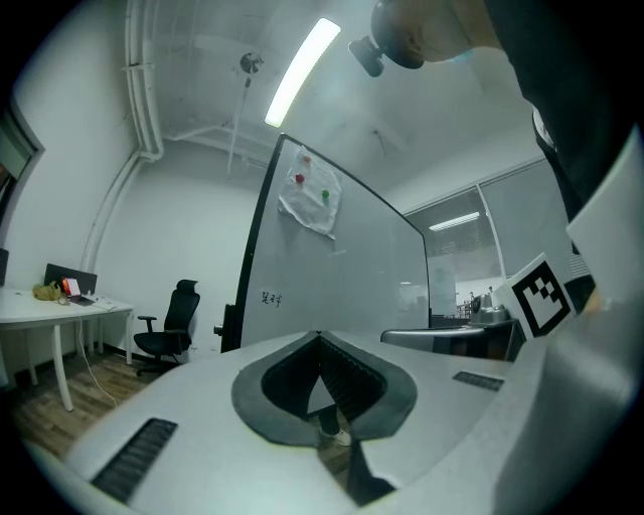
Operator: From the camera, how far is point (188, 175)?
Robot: 170 centimetres.
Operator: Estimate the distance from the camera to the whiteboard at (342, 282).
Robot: 47 centimetres.
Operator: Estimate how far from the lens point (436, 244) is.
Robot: 164 centimetres.
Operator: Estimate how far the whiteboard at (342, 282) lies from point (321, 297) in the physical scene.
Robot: 9 centimetres.
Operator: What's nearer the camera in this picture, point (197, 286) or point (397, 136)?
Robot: Point (197, 286).
